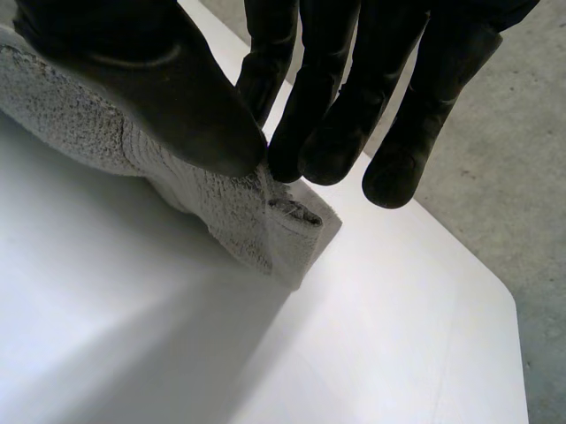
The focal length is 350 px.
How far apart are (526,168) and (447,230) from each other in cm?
17.8

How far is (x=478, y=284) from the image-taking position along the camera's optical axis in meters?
0.622

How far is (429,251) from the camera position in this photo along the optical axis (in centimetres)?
59.2

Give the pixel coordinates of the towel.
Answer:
(240, 213)

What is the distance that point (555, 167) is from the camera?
606 mm

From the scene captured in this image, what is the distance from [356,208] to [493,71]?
36.3cm

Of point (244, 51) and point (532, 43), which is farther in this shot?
point (244, 51)

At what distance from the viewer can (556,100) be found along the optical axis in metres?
0.580

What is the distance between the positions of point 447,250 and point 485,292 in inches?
3.74

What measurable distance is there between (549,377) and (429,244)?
0.413 metres

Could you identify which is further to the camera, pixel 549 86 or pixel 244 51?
pixel 244 51

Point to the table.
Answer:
(133,336)

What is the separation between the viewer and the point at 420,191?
0.733 m

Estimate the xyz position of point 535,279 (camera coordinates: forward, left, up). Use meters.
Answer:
(0.670, -0.496, -0.137)

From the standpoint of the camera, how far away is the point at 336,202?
1.705 feet

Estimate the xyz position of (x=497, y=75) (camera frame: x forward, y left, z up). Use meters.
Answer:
(0.611, -0.385, 0.237)

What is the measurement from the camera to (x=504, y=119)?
0.624 metres

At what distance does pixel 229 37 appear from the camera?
0.815 metres
